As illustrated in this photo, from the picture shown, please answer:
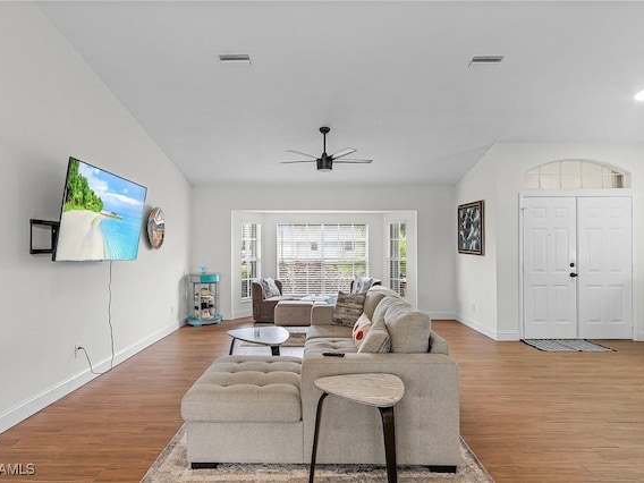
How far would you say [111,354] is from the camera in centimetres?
492

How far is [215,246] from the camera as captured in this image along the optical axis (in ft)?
26.8

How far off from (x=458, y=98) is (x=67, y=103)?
393 cm

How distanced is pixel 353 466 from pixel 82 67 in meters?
4.15

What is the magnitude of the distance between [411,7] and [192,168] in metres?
4.60

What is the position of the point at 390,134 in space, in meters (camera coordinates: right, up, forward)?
(0.90, 1.40, 6.04)

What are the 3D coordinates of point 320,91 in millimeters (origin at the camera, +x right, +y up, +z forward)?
(-19, 1601, 4918)

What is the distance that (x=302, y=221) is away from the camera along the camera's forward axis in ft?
31.4

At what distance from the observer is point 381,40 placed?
4061 mm

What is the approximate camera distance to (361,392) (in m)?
2.27

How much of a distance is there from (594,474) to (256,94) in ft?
14.4

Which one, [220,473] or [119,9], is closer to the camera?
[220,473]

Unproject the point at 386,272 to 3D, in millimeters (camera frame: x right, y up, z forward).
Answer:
(1284, -625, 9264)

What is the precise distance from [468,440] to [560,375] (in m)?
2.06

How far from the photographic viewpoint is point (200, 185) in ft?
26.7

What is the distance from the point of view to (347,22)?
150 inches

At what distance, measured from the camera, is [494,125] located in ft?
19.0

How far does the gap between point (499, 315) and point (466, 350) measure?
0.97m

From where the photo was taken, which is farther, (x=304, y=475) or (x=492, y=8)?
(x=492, y=8)

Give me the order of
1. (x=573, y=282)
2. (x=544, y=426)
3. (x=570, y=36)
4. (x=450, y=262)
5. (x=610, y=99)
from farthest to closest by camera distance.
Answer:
(x=450, y=262)
(x=573, y=282)
(x=610, y=99)
(x=570, y=36)
(x=544, y=426)

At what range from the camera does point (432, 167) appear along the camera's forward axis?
23.7 ft

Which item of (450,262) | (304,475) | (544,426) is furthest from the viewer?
(450,262)

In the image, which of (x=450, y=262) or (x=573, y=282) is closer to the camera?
(x=573, y=282)
